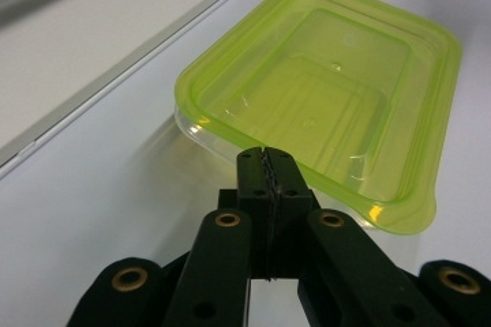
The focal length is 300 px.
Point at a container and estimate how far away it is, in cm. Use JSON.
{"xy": [323, 82], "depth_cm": 21.1}
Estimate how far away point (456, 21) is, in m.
0.280
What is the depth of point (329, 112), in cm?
19.7
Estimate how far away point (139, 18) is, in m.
0.209
